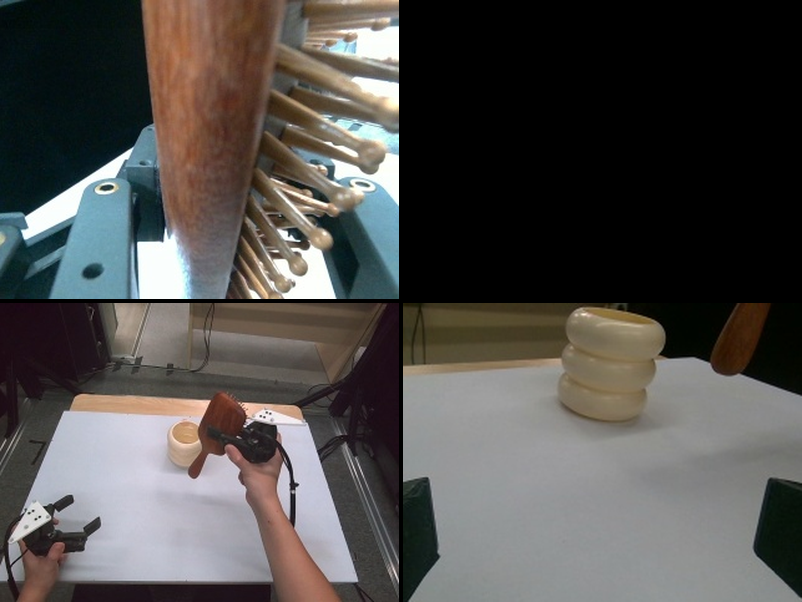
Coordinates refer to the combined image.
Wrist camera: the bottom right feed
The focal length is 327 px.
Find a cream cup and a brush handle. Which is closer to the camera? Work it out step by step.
Cream cup: at (612, 363), depth ≈ 31.8 cm
Brush handle: at (739, 338), depth ≈ 25.7 cm
Comparison: 25.7 < 31.8
Answer: brush handle
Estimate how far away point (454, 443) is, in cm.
27.8
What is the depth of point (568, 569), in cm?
18.3
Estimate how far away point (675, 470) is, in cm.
29.2
